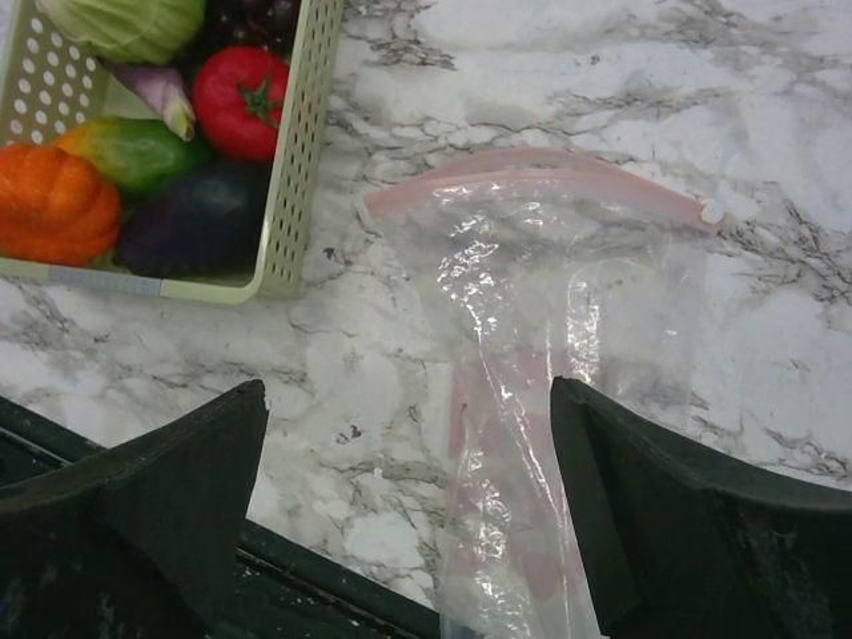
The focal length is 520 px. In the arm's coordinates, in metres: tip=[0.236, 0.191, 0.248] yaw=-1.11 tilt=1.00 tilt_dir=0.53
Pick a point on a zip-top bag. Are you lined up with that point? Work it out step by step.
Zip-top bag: at (533, 346)
Going straight down, the gripper lands at: (461, 391)
Error right in the picture ≈ 0.052 m
Error up in the picture ≈ 0.031 m
Picture right, in the arm's axes = (cos(yaw), sin(yaw)) = (cos(-1.11), sin(-1.11)) = (0.445, -0.896)
Picture up, in the arm's axes = (-sin(yaw), cos(yaw)) = (0.896, 0.445)
Move = error right × picture right + error up × picture up = 0.052 × (0.445, -0.896) + 0.031 × (0.896, 0.445) = (0.051, -0.033) m
New position = tip + move = (0.236, 0.191) + (0.051, -0.033) = (0.287, 0.158) m
Distance to move = √(0.051² + (-0.033)²) = 0.061 m
Lined up (within 0.02 m)? 0.061 ≥ 0.02, so no
